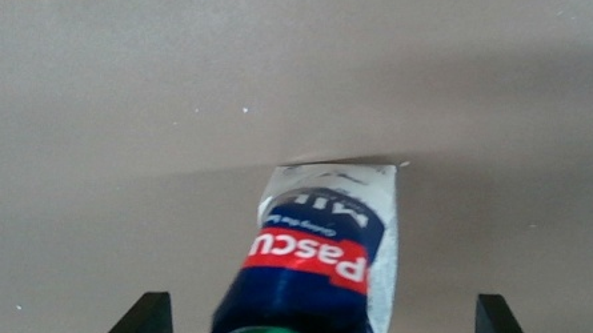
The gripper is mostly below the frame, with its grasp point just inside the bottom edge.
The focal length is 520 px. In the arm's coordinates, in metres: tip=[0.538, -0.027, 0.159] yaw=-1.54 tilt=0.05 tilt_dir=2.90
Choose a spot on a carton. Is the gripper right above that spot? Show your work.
Carton: at (325, 244)
Going straight down, the gripper lands at: (323, 324)
Error right in the picture ≈ 0.001 m
Error up in the picture ≈ 0.024 m
Picture right, in the arm's axes = (cos(yaw), sin(yaw)) = (cos(-1.54), sin(-1.54)) = (0.031, -1.000)
Picture up, in the arm's axes = (-sin(yaw), cos(yaw)) = (1.000, 0.031)
Move = error right · picture right + error up · picture up = 0.001 · (0.031, -1.000) + 0.024 · (1.000, 0.031) = (0.024, 0.000) m
Target = tip + move = (0.538, -0.027) + (0.024, 0.000) = (0.562, -0.027) m
Distance to move = √(0.024² + 0.000²) = 0.024 m
Lined up (within 0.02 m)? 0.024 ≥ 0.02, so no
